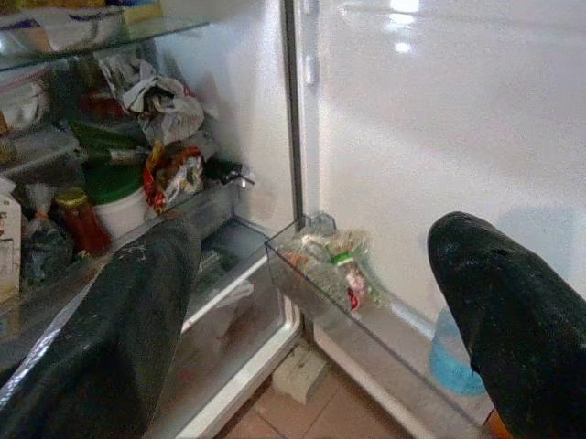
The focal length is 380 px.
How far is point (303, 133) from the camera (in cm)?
52.9
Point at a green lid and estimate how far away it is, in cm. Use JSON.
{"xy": [108, 183], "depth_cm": 56.6}
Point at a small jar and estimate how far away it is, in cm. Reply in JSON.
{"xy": [88, 232], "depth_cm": 54.6}
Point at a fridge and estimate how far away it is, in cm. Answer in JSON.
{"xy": [375, 116], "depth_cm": 44.8}
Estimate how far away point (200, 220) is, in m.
0.704
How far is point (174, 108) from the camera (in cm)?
58.7
